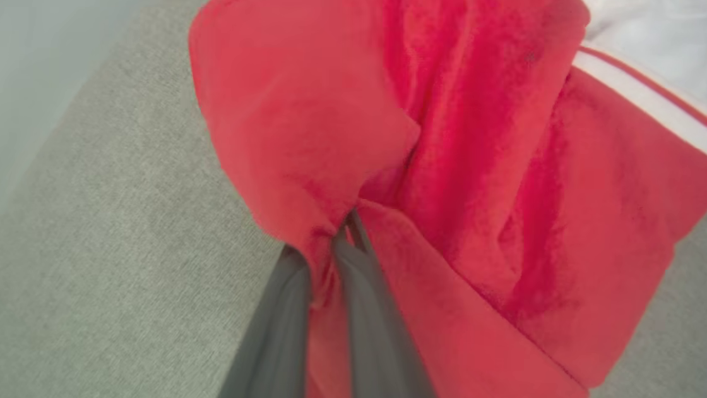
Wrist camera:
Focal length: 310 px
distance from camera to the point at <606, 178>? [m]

~0.156 m

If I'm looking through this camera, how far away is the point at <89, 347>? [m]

~0.187 m

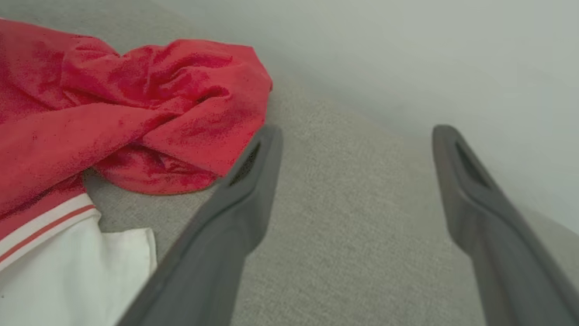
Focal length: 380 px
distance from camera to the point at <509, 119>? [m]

~0.488 m

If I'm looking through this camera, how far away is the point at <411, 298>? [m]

~0.288 m

